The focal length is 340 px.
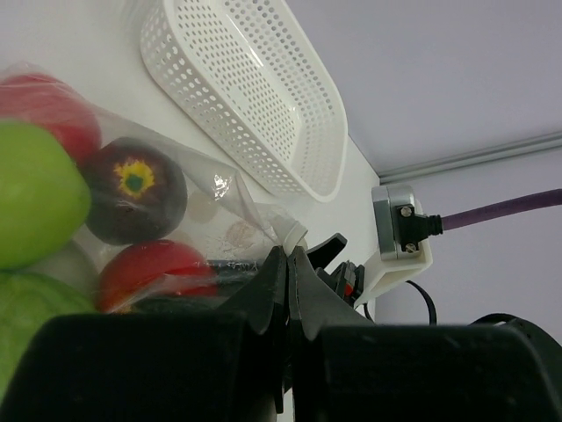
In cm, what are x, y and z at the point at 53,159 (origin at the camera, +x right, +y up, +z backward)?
(-12.5, 2.8, -18.2)

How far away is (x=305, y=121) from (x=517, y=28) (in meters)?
0.383

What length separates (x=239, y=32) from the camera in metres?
0.517

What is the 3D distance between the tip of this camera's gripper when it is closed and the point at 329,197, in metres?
0.366

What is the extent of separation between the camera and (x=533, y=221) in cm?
72.3

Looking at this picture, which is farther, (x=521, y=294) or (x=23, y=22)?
(x=521, y=294)

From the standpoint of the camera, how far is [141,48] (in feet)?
1.192

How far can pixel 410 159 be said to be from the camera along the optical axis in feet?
2.968

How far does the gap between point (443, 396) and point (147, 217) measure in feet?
0.696

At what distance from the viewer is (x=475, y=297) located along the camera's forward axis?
0.718 meters

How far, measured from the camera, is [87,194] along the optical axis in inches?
7.72

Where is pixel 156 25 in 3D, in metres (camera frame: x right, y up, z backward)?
(-0.125, 0.181, -0.331)

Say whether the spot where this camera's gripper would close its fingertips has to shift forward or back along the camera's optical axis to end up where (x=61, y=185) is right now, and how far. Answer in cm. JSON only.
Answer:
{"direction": "forward", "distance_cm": 3.2}

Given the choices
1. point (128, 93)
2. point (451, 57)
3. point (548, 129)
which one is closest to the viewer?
point (128, 93)

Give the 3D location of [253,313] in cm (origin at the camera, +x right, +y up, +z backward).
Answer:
(-0.7, -2.3, -7.9)

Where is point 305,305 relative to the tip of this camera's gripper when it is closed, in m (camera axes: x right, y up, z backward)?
(0.004, -0.004, 0.064)

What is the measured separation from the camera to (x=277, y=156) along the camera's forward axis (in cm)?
41.3

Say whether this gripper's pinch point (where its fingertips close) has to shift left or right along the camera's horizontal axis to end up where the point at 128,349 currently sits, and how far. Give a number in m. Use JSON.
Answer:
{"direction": "left", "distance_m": 0.016}

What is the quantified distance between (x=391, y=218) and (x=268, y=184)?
322 millimetres

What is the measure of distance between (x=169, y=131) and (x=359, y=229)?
51.5cm

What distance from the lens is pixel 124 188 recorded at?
21.2 centimetres

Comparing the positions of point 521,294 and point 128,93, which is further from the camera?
point 521,294

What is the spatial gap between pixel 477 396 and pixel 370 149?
90.2cm

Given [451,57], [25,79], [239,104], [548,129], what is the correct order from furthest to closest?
1. [548,129]
2. [451,57]
3. [239,104]
4. [25,79]

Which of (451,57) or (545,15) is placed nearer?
(545,15)

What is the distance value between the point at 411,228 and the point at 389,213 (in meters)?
0.014

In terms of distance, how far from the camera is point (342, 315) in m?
0.080
